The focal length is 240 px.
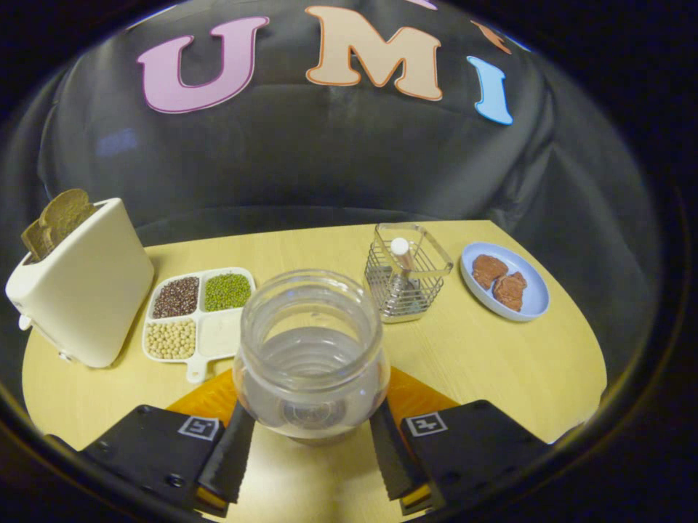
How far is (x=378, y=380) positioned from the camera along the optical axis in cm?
9.2

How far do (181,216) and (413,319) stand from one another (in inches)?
22.12

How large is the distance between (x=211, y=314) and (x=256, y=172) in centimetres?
38.7

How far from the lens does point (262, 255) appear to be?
14.54 inches

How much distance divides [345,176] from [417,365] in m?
0.49

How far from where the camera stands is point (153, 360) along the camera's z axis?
186mm

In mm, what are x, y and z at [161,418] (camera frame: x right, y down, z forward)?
(-69, 70, 49)

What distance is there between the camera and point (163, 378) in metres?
0.17

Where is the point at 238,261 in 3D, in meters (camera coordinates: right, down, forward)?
(-0.172, -0.002, 0.348)

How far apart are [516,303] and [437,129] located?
52.4 cm

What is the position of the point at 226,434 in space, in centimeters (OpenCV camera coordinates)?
(-4.4, 7.7, 5.8)

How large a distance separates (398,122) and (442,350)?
564 mm

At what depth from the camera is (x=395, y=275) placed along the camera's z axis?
9.70 inches

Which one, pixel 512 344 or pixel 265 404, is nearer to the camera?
pixel 265 404

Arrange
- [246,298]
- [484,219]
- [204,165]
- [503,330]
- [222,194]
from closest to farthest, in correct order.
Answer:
1. [246,298]
2. [503,330]
3. [204,165]
4. [222,194]
5. [484,219]

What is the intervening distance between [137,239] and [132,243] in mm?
22

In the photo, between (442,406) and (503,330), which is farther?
(503,330)

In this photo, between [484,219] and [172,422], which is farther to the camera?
[484,219]

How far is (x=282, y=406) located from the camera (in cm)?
7.8

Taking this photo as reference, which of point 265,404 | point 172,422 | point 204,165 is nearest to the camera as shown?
point 172,422

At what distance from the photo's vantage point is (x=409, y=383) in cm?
10.9

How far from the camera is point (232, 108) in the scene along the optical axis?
351 millimetres

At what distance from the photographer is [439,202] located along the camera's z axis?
2.247 ft
